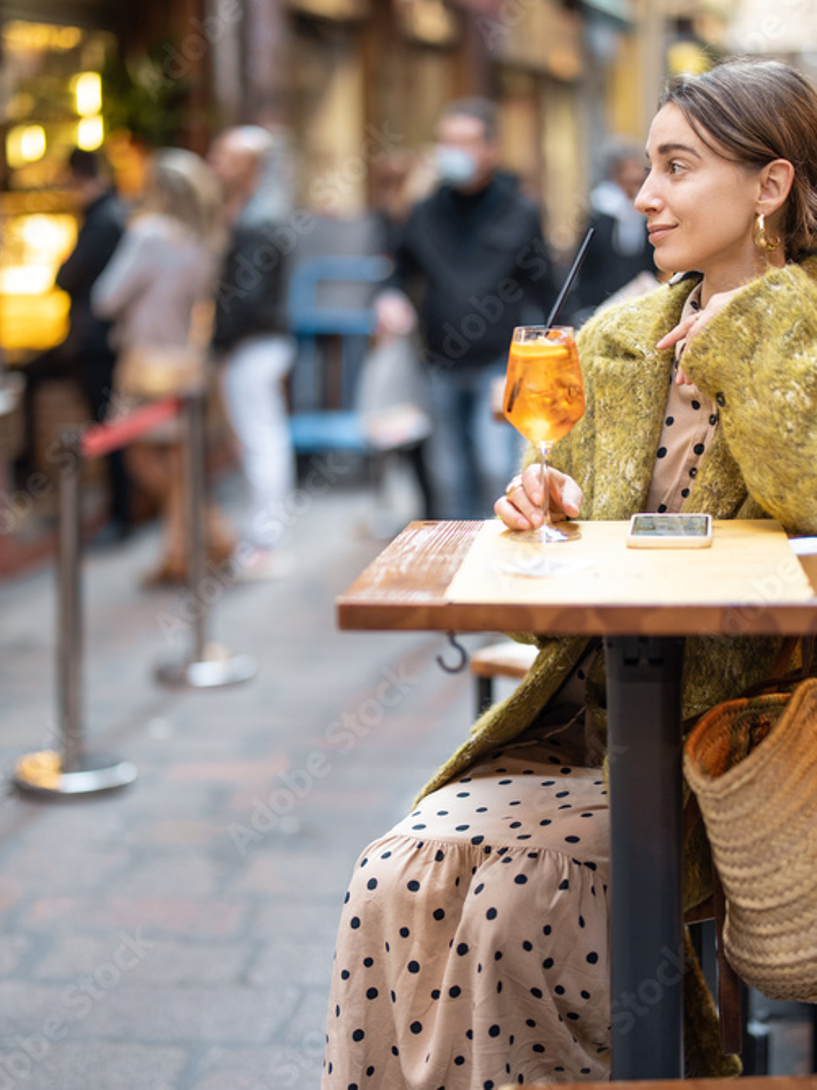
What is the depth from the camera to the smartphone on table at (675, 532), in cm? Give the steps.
Opposite edges: (628, 530), (712, 530)
Actual size across the line of sight ≈ 10.9 cm
Size in pixels = 712 − 628 = 84 px
Focal length ≈ 1750 px
Distance from the camera = focal length × actual size ÷ size in pixels = 1750 × 10.9 ÷ 84 = 227.1 cm
